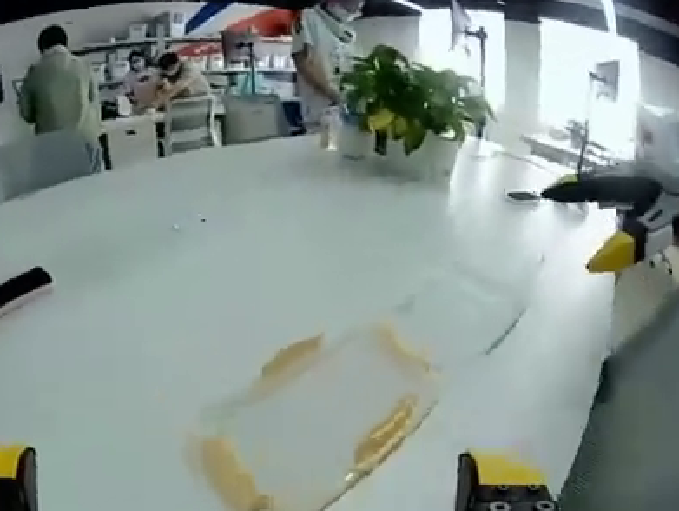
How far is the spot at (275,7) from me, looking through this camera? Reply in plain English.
The spot at (275,7) sits 565.7cm from the camera.
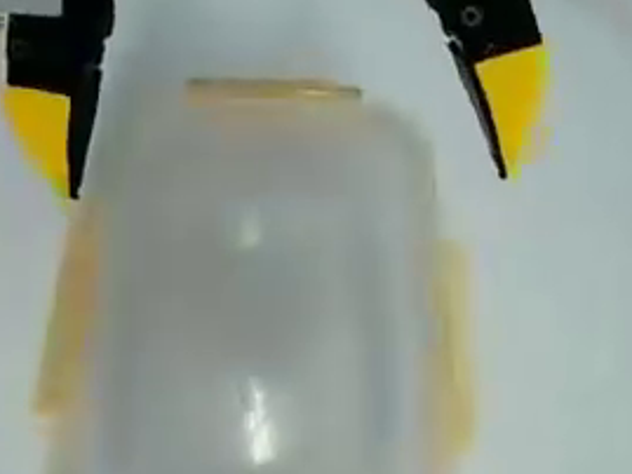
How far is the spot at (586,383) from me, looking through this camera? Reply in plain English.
The spot at (586,383) sits 20.8cm from the camera.
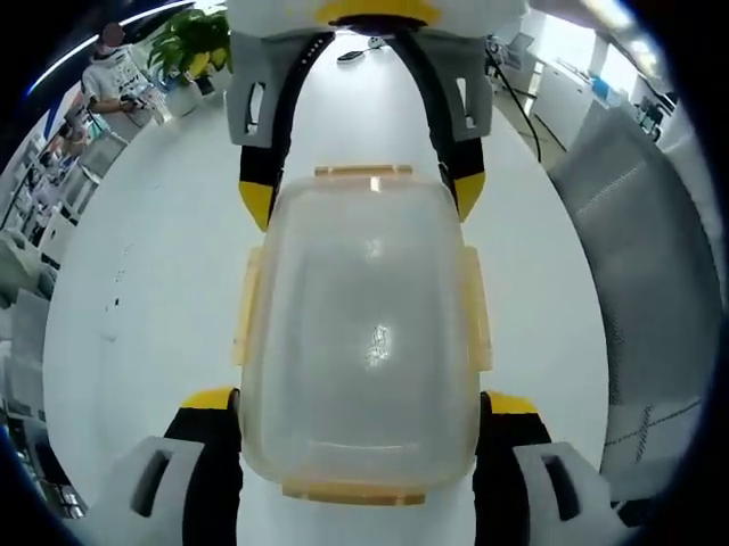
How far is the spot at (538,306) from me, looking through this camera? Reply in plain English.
The spot at (538,306) sits 16.8cm from the camera.
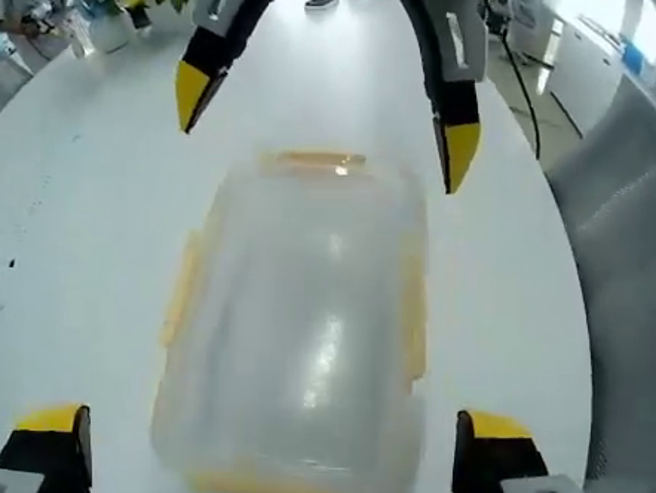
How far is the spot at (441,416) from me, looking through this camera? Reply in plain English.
The spot at (441,416) sits 17.3cm from the camera.
